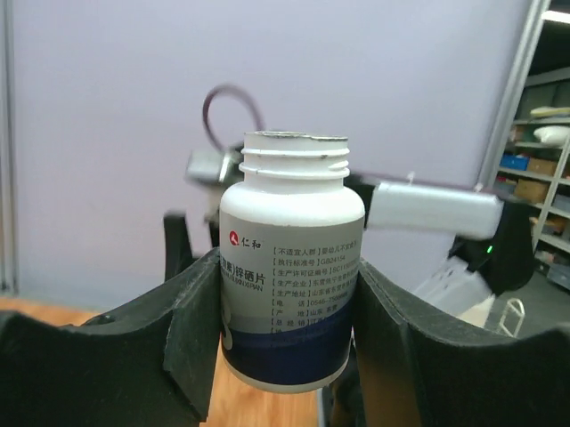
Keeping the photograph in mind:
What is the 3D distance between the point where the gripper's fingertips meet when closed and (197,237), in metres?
0.68

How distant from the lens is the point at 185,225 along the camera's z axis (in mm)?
335

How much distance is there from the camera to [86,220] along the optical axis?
0.80 metres

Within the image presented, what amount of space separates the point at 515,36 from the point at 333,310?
2.643 ft

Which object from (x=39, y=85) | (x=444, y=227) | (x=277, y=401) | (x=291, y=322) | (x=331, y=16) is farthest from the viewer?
(x=39, y=85)

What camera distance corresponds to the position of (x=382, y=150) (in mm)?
739

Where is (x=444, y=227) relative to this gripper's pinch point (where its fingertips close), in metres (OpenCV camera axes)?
(0.193, -0.005, 0.282)

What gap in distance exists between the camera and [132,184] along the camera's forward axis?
2.535 ft

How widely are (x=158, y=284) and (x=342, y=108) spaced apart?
0.58 meters

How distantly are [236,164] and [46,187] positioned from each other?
2.298 ft

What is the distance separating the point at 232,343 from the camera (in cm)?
11.8

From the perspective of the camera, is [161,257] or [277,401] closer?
[277,401]

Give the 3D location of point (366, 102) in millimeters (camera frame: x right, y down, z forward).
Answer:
(156, -235, 715)

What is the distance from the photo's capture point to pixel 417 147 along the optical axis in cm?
73.5

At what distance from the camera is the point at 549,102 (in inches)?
135.05

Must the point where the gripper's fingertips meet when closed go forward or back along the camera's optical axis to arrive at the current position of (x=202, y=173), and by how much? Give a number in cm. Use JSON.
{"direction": "forward", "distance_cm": 15.1}

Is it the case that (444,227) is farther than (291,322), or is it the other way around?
(444,227)

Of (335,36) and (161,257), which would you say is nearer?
(335,36)

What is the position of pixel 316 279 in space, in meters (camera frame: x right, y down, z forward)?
(0.008, 0.019, 0.105)

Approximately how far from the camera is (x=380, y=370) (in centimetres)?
9.4

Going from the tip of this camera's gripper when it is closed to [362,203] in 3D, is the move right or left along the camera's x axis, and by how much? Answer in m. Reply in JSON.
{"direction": "right", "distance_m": 0.024}

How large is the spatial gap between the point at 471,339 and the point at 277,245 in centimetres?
5.4

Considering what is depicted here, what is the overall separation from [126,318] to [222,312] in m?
0.05

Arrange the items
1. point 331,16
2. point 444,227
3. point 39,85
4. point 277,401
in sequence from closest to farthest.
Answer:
point 444,227, point 277,401, point 331,16, point 39,85

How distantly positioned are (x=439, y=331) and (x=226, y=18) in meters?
0.76

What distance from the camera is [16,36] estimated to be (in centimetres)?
69.9

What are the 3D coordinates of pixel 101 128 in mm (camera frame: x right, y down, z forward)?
(-407, -190, 744)
